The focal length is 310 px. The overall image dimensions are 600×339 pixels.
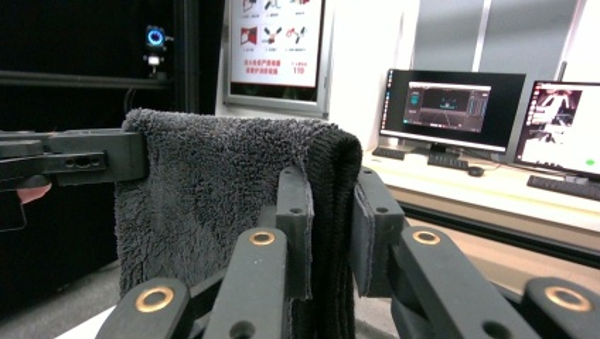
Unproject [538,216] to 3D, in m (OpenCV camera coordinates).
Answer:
(0.796, 0.159, 1.015)

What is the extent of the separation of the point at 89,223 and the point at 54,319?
42.3cm

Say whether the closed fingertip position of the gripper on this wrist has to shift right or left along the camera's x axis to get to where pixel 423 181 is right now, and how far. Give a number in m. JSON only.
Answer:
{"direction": "right", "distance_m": 0.479}

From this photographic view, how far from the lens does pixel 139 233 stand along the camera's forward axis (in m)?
0.17

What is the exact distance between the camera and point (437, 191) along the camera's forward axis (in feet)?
3.83

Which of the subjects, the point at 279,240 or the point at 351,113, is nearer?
the point at 279,240

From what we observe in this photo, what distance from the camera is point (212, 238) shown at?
14.2cm

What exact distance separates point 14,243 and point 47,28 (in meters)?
0.82

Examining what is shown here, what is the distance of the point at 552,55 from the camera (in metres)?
1.40

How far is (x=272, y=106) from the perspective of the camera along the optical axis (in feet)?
5.04

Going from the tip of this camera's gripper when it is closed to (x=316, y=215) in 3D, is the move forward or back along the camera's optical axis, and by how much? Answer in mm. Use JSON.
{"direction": "back", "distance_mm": 21}

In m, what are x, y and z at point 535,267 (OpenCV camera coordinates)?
(0.843, 0.352, 1.088)

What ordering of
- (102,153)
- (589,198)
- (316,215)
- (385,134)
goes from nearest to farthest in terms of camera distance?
(316,215), (102,153), (589,198), (385,134)

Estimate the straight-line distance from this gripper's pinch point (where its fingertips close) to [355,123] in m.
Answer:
1.48

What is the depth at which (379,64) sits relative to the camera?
1.61m

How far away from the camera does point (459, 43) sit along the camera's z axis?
161.5 cm

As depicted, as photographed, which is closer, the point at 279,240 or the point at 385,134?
the point at 279,240

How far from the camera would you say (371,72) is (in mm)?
1573

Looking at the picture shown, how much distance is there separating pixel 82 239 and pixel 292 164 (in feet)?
5.48

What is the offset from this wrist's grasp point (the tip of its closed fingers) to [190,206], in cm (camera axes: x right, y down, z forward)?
(-6.3, 1.2, 3.9)

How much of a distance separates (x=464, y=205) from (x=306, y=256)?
122.5 cm

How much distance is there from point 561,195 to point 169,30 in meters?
1.75

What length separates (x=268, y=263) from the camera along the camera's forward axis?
6.1 centimetres

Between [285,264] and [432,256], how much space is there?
3.1cm

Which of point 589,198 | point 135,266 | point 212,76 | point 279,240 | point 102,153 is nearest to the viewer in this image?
point 279,240

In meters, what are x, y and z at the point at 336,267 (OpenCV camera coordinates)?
(0.011, 0.029, 0.092)

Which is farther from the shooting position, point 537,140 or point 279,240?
point 537,140
